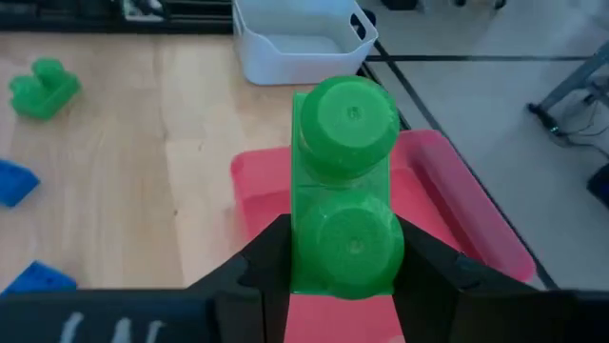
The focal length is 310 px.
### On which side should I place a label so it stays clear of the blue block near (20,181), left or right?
right

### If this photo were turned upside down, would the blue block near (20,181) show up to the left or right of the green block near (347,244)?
right

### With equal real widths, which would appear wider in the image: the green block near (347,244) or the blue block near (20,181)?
the green block

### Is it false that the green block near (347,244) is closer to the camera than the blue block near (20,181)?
no

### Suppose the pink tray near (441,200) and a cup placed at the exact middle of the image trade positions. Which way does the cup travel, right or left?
right

